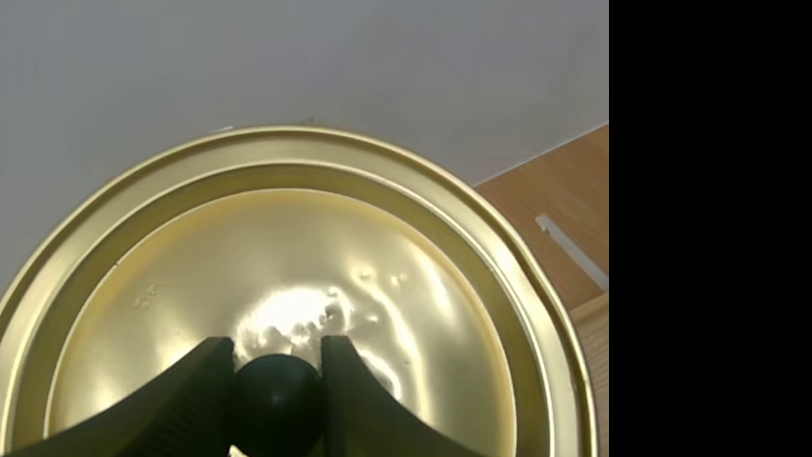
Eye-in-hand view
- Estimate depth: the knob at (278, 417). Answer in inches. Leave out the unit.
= 4.4
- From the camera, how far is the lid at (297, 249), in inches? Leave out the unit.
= 6.3
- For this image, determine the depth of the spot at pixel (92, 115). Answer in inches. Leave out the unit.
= 9.7
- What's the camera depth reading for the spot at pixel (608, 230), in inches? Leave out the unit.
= 15.8
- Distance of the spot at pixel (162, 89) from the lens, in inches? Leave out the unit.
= 9.9
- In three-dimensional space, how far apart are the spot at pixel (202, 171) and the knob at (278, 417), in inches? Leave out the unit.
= 3.3
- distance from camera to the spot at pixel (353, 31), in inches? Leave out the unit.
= 10.7
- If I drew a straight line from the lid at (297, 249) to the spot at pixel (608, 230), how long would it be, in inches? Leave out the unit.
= 14.1
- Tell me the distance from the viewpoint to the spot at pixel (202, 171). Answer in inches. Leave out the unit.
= 6.4
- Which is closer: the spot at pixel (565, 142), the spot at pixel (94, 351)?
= spot at pixel (94, 351)
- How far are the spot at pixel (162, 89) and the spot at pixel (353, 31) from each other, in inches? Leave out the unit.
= 4.3
